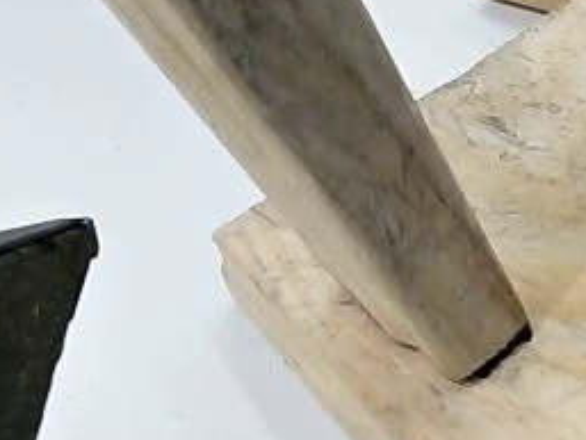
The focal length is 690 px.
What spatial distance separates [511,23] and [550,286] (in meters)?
0.130

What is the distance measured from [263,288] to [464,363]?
0.047 metres

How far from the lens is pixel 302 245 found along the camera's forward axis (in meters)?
0.148

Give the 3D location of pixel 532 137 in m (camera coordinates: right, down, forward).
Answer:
(0.056, -0.019, 0.155)

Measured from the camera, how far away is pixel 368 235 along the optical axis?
0.099 meters

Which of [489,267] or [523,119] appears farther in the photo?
[523,119]

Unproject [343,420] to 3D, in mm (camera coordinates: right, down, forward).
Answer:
(10, 41, 140)

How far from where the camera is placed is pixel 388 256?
0.332 ft

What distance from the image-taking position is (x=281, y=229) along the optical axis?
15.3 centimetres

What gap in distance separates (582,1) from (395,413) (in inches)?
5.30

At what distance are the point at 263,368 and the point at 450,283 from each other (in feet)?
0.224

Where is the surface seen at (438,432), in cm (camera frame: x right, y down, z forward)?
(2.4, 3.6, 11.4)

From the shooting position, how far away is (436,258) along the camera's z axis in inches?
4.09

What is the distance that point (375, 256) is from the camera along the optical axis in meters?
0.101

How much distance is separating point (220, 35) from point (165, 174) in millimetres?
139

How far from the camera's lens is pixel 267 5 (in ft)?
0.265

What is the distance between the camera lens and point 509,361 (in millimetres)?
119

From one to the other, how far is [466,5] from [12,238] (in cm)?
19.6

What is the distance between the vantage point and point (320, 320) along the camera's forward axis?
0.135m
